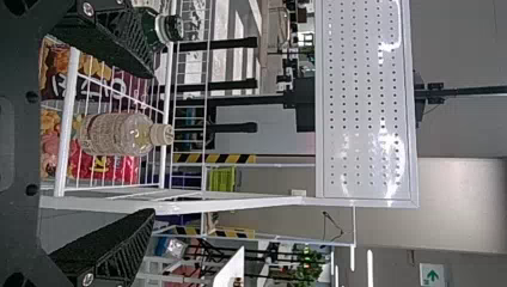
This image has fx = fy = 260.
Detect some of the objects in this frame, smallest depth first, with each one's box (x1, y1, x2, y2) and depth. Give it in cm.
clear plastic bottle: [79, 114, 173, 157], 35.4 cm
dark green bottle: [139, 7, 183, 51], 38.4 cm
white perforated metal panel: [316, 0, 417, 207], 51.8 cm

